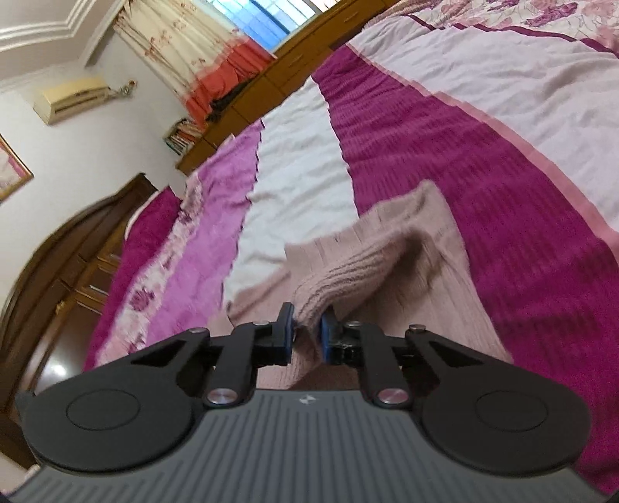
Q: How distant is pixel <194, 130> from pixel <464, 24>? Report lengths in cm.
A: 259.7 cm.
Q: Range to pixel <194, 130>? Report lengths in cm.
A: 250.5 cm.
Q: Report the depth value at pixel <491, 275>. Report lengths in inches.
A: 6.5 in.
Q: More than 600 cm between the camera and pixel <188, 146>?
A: Nope.
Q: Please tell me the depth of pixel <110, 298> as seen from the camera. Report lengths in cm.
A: 92.6 cm.
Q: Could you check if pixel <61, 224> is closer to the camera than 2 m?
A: Yep.
